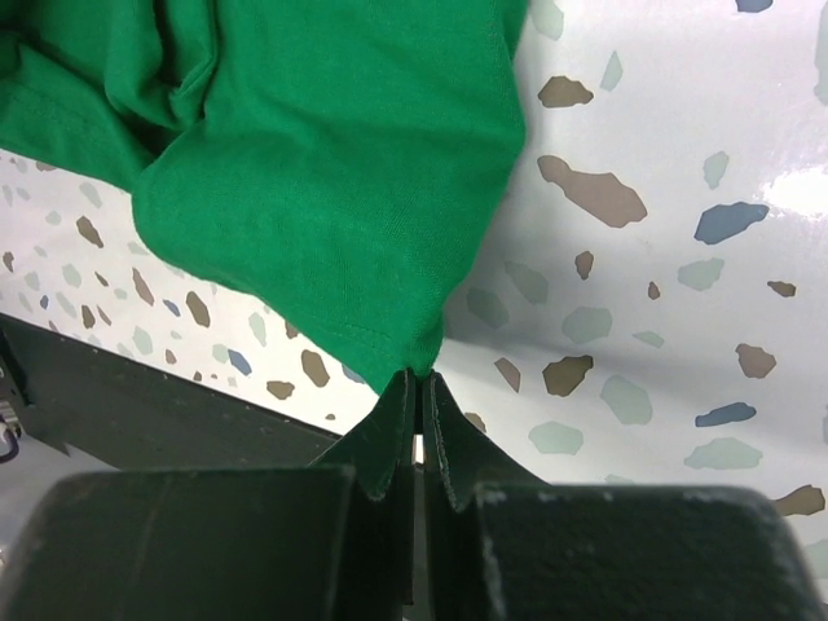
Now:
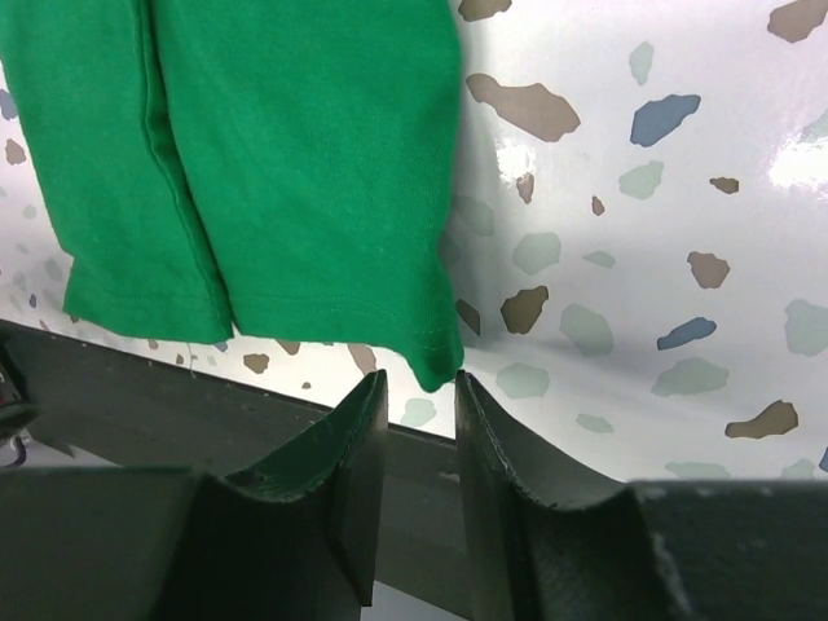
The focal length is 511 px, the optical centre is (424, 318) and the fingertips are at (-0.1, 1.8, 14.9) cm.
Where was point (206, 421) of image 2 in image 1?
[218, 438]
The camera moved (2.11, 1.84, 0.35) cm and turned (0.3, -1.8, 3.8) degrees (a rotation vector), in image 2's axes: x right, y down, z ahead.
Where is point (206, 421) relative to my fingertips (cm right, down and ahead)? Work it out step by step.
Match in image 1: (218, 438)
Lens distortion: small
Corrected for the turn = (218, 438) rotated by (-0.3, 1.8, -3.8) degrees = (245, 452)
Shift in x = 245 − 206 = 39 px
Pixels from centre = 245 − 424 = -179 px
Depth = (focal length × move right − pixels from centre × move ahead) ÷ shift = (511 × 2.11 − (-179) × 0.35) ÷ 39 = (1078.21 − (-62.65)) ÷ 39 = 1140.86 ÷ 39 = 29.3 cm
Right of the camera = (x − centre x) × depth ÷ focal length = (206 − 424) × 29.3 ÷ 511 = -12.5 cm
Down from the camera = (y − centre y) × depth ÷ focal length = (421 − 318) × 29.3 ÷ 511 = 5.9 cm
From the fingertips = (right, down, depth) − fingertips = (-12.5, 5.9, 29.3) − (-0.1, 1.8, 14.9) = (-12.4, 4.1, 14.4) cm
Between the fingers? no
